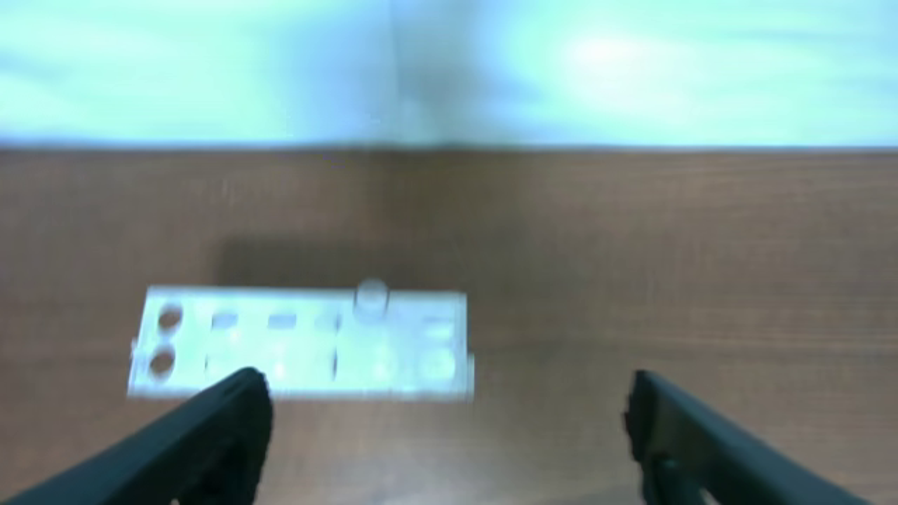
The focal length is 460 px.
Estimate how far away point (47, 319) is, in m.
0.335
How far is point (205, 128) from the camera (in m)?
0.368
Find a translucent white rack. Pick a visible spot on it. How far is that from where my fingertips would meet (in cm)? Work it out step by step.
Where the fingertips would meet: pixel (448, 398), depth ≈ 9.9 cm
Translucent white rack: pixel (366, 342), depth ≈ 24.6 cm
Ahead = object depth - fingertip depth = 24.6 - 9.9 = 14.7 cm
Right of the fingertips ≈ -4.3 cm
Down from the fingertips ≈ 1.6 cm
Straight-line distance = √(ahead² + right² + down²) = √(14.7² + (-4.3)² + 1.6²) = 15.4 cm
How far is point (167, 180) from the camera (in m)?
0.370
